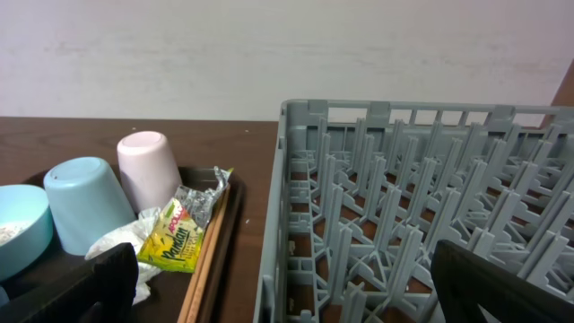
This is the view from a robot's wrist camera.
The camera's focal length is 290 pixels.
In gripper-forward terms, how far away is the white cup at x=148, y=166 from the tips?
(A) 6 inches (B) 9 inches

(B) 9 inches

Relative to my fingertips, how far to the side is the light-blue cup at x=91, y=207?
(A) 8 inches to the right (B) 8 inches to the left

(B) 8 inches to the left

Hey, is the small light-blue bowl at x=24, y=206 within 10 inches of your fingertips right now?
(A) Yes (B) No

(B) No

